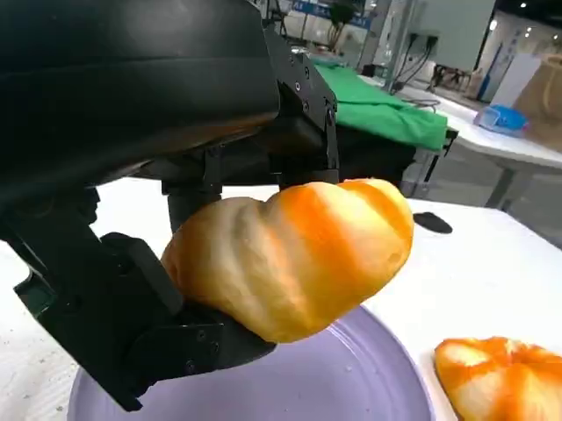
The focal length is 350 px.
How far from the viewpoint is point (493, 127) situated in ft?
3.32

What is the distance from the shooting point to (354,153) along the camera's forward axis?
0.74 m

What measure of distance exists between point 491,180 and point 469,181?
24.4 centimetres

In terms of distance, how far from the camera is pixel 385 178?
77.8 cm

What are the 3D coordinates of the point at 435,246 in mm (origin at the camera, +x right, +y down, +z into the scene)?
(192, 45, 441)

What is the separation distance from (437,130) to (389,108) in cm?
11.2

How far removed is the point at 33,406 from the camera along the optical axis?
0.18 meters

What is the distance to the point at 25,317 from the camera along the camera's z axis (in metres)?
0.23

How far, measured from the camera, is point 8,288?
0.24 meters

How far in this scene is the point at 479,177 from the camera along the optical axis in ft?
8.74

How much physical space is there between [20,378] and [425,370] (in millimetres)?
264

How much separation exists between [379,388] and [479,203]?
7.999 ft

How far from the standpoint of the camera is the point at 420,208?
0.55 meters

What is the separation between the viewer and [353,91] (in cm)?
85.8

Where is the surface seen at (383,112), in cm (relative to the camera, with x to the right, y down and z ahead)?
(20.5, -20.9, 72.5)

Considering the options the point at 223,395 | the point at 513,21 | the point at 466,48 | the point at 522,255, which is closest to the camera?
the point at 223,395

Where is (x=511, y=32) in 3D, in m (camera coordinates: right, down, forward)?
(3.320, -2.648, 5.026)

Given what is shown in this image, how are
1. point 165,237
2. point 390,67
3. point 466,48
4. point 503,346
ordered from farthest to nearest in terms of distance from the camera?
point 390,67 > point 466,48 > point 165,237 > point 503,346

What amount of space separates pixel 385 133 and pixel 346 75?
492 millimetres

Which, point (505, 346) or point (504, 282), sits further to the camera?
point (504, 282)

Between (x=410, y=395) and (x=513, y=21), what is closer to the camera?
(x=410, y=395)

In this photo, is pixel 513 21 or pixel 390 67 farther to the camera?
pixel 513 21

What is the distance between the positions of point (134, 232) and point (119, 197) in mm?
74
